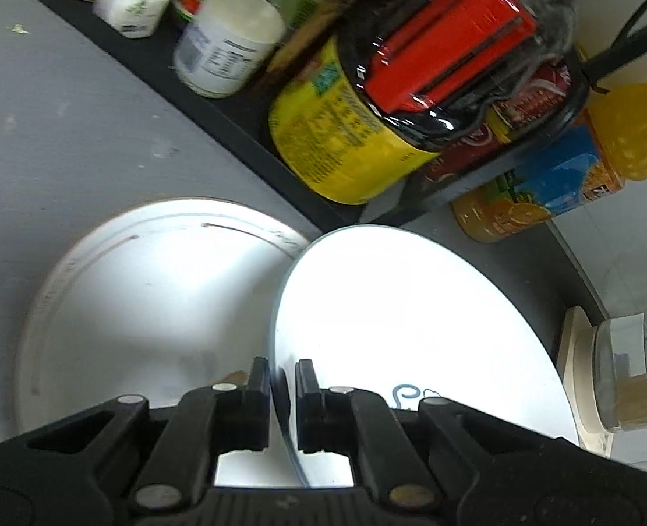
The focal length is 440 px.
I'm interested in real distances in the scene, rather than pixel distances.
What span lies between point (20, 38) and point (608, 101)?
452 mm

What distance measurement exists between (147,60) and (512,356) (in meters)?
0.300

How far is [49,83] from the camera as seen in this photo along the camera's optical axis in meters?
0.213

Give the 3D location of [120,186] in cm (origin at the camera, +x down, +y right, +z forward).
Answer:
(-4.5, -11.8, 22.8)

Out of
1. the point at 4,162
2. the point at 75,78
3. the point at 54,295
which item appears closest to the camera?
the point at 54,295

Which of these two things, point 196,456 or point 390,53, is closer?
point 196,456

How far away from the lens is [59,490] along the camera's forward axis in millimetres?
51

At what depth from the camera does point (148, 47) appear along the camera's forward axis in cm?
25.5

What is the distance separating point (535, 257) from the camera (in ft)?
1.639

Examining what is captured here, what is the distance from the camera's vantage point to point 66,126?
21.5cm

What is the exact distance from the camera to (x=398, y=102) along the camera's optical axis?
211mm

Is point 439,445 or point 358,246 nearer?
point 439,445

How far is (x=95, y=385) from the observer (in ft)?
0.591

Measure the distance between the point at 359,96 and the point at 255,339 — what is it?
0.147 metres

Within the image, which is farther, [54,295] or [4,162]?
[4,162]

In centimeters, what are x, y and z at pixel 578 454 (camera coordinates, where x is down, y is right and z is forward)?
(3.5, 4.9, 6.4)

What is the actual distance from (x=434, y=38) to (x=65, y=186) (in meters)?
0.210

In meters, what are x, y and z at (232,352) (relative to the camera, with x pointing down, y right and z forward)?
(0.050, -0.051, 0.233)

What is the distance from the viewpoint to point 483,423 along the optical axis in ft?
0.282

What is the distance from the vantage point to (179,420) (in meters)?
0.082

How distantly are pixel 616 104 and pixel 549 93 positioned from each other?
0.062 meters

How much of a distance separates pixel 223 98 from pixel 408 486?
277 millimetres

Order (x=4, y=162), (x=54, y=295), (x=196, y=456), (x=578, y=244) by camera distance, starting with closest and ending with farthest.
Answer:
1. (x=196, y=456)
2. (x=54, y=295)
3. (x=4, y=162)
4. (x=578, y=244)
